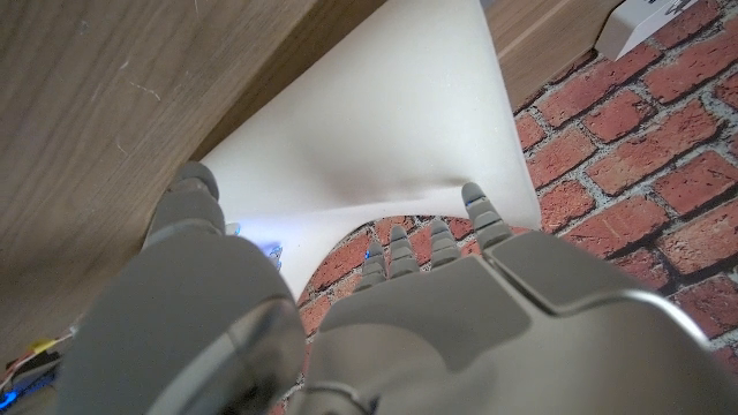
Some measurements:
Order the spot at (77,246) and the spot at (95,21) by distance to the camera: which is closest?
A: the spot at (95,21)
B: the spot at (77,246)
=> A: the spot at (95,21)
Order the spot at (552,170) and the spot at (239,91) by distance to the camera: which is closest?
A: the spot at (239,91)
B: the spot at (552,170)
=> A: the spot at (239,91)
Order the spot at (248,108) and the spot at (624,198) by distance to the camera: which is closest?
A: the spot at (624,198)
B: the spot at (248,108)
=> B: the spot at (248,108)
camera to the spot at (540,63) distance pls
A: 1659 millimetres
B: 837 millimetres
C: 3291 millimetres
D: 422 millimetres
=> D: 422 millimetres
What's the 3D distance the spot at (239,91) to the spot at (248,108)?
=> 18 millimetres
